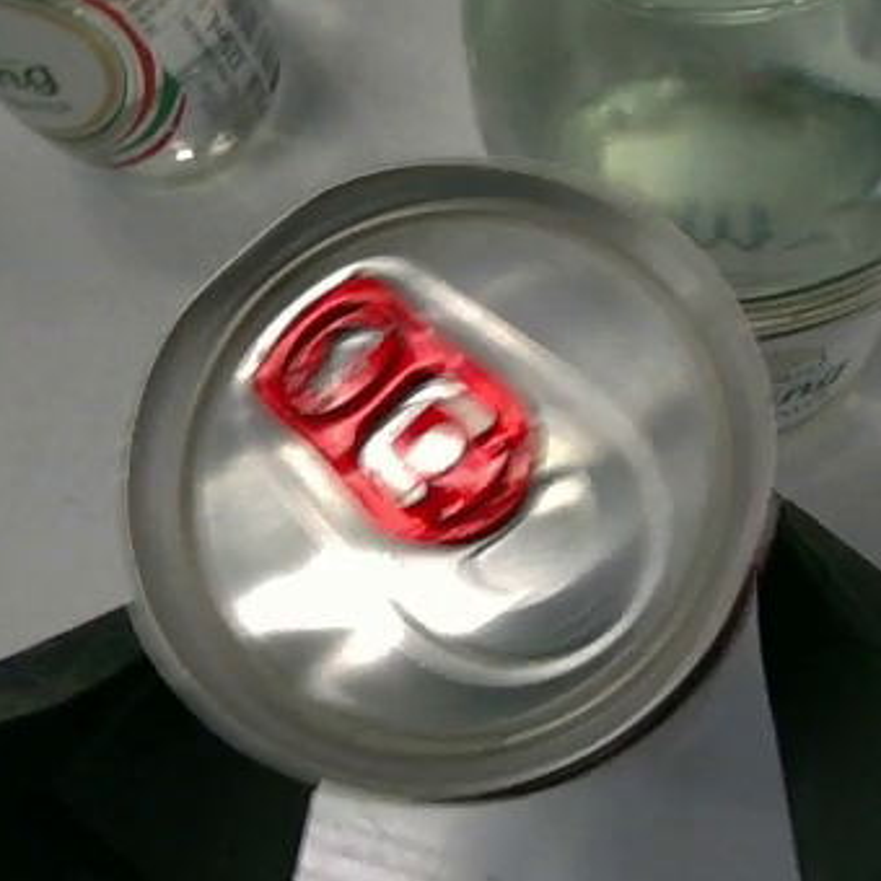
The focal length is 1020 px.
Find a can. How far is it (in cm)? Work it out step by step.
Location: (452, 457)
Opposite edges: (136, 423), (763, 537)
Size in pixels = sqrt((763 - 136)^2 + (537 - 423)^2) = 637 px
True size: about 5.3 cm
Depth = focal length * true size / size in pixels = 1020 * 5.3 / 637 = 8.5 cm
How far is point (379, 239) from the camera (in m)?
0.090
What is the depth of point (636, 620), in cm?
8.0
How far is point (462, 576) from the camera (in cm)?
8.2
